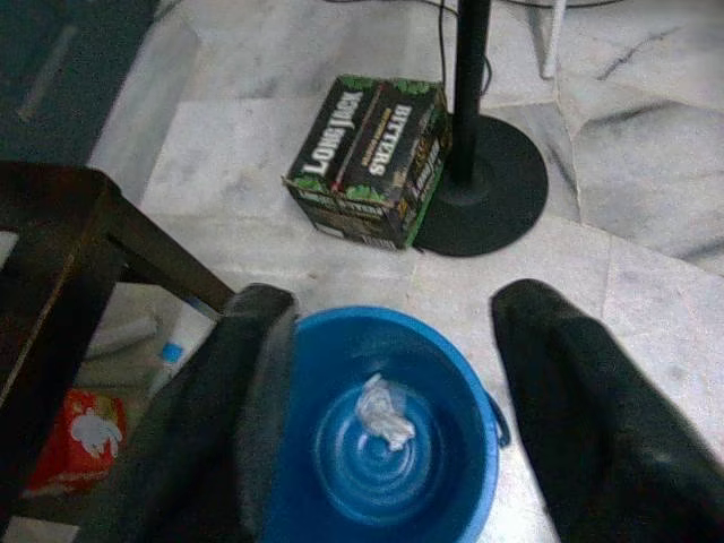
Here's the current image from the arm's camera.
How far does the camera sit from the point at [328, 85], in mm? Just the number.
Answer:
920
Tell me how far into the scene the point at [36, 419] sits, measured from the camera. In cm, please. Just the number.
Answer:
33.6
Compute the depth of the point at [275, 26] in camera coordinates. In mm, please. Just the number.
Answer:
1014
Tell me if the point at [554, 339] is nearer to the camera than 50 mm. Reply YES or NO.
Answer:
NO
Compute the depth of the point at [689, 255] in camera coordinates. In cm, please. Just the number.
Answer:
68.9
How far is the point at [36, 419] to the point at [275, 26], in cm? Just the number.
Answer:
93.6
